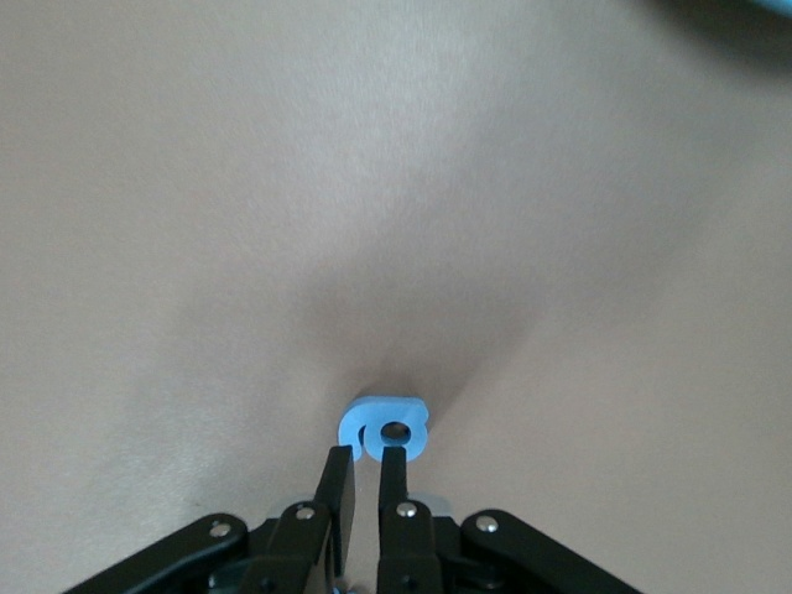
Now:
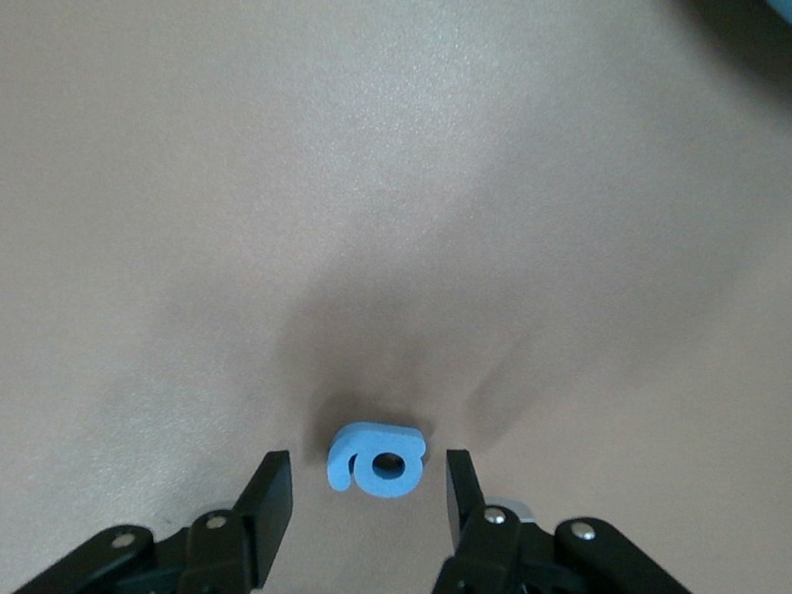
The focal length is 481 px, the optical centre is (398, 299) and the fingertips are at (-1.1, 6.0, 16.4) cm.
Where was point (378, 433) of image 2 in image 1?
[383, 405]
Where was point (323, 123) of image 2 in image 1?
[305, 120]
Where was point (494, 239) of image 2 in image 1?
[474, 214]
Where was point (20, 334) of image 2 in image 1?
[42, 342]
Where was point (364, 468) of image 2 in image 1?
[373, 438]
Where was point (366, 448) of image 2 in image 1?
[373, 419]
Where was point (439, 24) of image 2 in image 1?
[405, 16]
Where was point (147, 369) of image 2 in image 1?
[164, 365]
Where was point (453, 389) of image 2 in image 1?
[450, 358]
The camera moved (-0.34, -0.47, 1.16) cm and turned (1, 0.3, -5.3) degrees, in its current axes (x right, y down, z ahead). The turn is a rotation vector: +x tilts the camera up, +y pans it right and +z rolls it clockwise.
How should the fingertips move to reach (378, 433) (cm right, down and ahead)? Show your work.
In image 1: (383, 405)
Lens distortion: small
Without the rotation = (383, 405) rotated by (-1, -0.3, 5.3) degrees = (370, 412)
Shift in y = 412 - 433 = -21 px
Pixels from centre = 412 - 299 = 113 px
Depth = (focal length × move down - pixels from centre × move ahead) / shift = (481 × (-0.47) - 113 × 1.16) / (-21) = (-226.07 - 131.08) / (-21) = -357.15 / (-21) = 17.0 cm
Right of the camera = (x - centre x) × depth / focal length = (378 - 398) × 17.0 / 481 = -0.7 cm
Down from the camera = (y - centre y) × depth / focal length = (433 - 299) × 17.0 / 481 = 4.7 cm
From the fingertips = (right, down, depth) - fingertips = (-0.7, 4.7, 17.0) - (-1.1, 6.0, 16.4) = (0.4, -1.3, 0.6) cm
If I closed now, would that point be between the fingertips? maybe
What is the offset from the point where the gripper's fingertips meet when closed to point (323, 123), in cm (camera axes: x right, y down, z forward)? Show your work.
In image 1: (305, 120)
Lens distortion: small
Without the rotation = (305, 120) rotated by (-1, -0.3, 5.3) degrees = (319, 121)
Shift in x = 319 - 323 = -4 px, too small to triangulate
Depth ≈ 15.8 cm
Right of the camera = (x - centre x) × depth / focal length = (323 - 398) × 15.8 / 481 = -2.5 cm
Down from the camera = (y - centre y) × depth / focal length = (123 - 299) × 15.8 / 481 = -5.8 cm
From the fingertips = (right, down, depth) - fingertips = (-2.5, -5.8, 15.8) - (-1.1, 6.0, 16.4) = (-1.4, -11.8, -0.6) cm
If I closed now, would that point be between the fingertips? no
